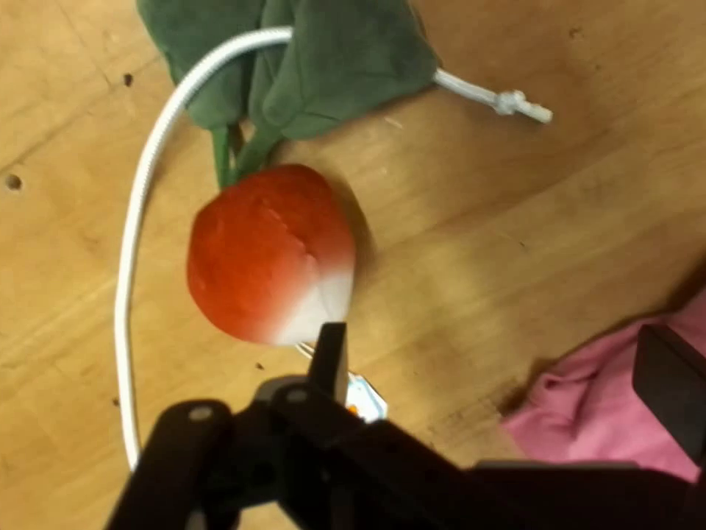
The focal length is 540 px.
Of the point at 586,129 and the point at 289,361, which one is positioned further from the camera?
the point at 289,361

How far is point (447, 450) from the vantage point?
29.3cm

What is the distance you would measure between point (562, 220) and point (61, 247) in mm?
271

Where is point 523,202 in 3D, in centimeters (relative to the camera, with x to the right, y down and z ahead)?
(8.4, -3.1, 25.9)

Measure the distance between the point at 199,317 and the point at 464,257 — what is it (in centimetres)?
15.0

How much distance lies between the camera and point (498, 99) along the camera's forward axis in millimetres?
242

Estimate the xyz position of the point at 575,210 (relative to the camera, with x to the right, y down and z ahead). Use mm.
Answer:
(108, -26, 255)

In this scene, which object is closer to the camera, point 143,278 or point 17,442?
point 143,278

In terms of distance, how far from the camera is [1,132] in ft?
1.007

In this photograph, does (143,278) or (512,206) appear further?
(143,278)

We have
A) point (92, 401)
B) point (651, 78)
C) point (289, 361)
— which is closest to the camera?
point (651, 78)

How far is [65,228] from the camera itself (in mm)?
311

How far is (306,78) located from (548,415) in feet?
0.629

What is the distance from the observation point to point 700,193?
0.242m

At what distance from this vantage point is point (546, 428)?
0.254 metres

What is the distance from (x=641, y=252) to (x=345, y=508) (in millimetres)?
217

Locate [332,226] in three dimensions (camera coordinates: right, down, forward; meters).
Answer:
(-0.009, -0.017, 0.233)

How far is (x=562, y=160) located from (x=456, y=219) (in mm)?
58

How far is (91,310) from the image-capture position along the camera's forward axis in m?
0.319

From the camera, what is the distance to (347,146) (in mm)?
271

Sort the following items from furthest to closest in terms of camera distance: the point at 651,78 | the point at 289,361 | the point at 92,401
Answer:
the point at 92,401 > the point at 289,361 > the point at 651,78

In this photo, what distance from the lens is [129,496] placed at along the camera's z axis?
8.9 centimetres

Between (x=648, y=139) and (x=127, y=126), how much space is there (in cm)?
26.0
